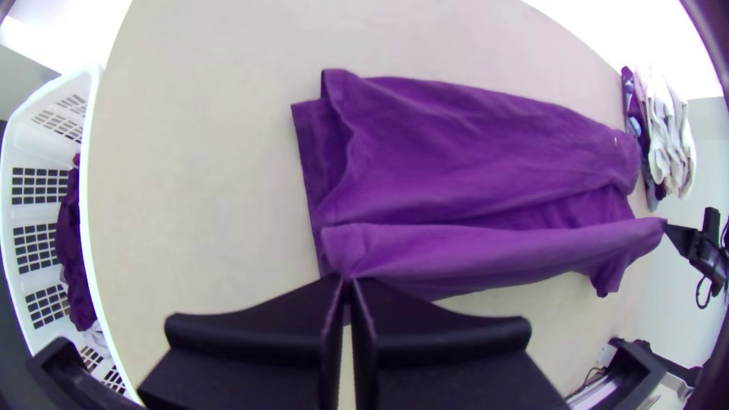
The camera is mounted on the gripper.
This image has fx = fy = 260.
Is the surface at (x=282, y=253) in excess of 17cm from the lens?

Yes

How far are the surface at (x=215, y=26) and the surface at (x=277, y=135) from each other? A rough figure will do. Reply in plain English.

About 14cm apart.

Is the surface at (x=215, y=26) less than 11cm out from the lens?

No

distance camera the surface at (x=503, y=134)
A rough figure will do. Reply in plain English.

Its depth is about 22cm.

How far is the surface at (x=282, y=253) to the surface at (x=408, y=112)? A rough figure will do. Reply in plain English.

16cm or so.

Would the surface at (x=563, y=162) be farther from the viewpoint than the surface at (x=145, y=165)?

Yes

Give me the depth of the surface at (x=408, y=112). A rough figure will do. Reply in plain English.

20cm.

